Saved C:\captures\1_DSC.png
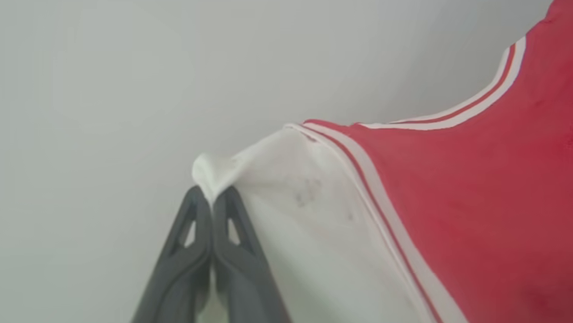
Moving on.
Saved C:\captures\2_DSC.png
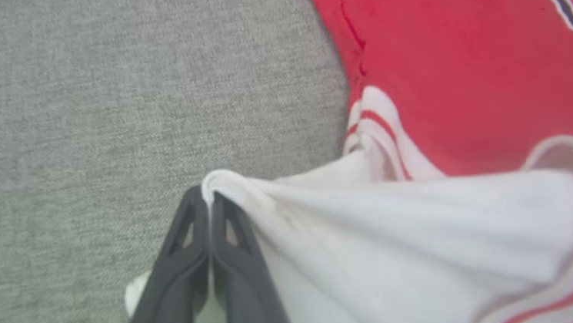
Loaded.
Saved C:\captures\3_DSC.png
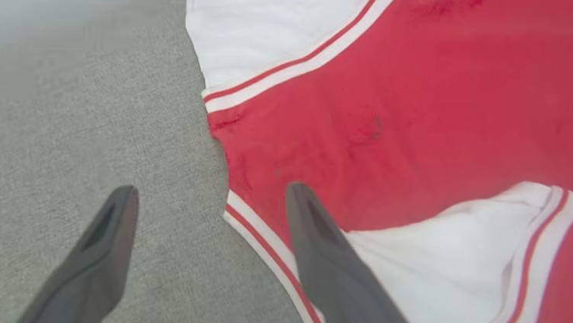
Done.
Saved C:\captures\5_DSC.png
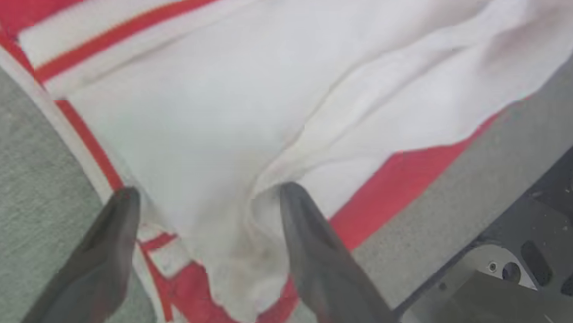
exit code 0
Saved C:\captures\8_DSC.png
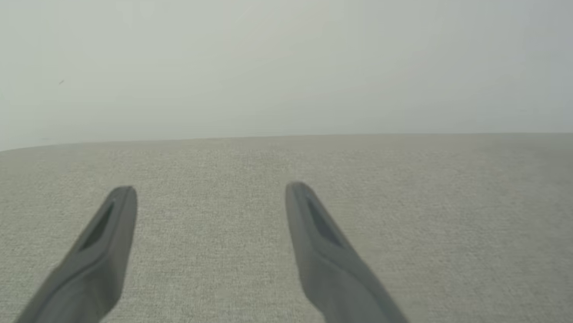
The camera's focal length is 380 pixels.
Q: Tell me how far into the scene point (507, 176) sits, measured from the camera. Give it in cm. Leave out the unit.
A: 41.4
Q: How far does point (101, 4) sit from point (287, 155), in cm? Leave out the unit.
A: 42.0
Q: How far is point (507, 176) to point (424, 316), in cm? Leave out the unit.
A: 22.6
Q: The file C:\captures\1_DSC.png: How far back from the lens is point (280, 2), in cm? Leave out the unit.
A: 37.4
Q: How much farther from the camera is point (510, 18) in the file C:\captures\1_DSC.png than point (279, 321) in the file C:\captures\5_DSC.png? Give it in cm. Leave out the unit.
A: 34.9
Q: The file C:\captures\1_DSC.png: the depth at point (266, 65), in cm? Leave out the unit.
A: 38.9
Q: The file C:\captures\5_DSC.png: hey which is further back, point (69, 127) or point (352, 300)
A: point (69, 127)
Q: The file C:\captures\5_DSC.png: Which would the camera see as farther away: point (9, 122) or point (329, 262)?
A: point (9, 122)
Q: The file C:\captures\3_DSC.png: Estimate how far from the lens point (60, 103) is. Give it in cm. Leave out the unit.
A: 25.9
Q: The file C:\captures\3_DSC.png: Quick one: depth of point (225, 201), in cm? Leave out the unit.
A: 22.3
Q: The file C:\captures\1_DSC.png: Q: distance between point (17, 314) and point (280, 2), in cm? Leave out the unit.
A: 43.8
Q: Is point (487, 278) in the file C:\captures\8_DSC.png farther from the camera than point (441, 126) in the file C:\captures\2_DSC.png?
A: yes
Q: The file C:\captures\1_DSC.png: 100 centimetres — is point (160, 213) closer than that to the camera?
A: yes
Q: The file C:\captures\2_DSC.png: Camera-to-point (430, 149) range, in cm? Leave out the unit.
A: 13.1
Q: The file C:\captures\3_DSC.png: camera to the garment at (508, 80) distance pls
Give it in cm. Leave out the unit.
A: 27.7
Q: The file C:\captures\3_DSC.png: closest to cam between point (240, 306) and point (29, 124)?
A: point (240, 306)
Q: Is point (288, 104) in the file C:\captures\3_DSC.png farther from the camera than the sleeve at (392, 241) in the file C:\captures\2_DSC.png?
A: yes
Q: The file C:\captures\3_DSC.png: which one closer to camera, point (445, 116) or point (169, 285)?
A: point (169, 285)
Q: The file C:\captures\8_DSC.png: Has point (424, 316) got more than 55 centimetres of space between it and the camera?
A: no
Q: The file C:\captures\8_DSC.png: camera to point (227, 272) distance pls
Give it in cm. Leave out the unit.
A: 27.5
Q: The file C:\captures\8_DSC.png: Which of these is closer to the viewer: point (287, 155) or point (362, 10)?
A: point (287, 155)
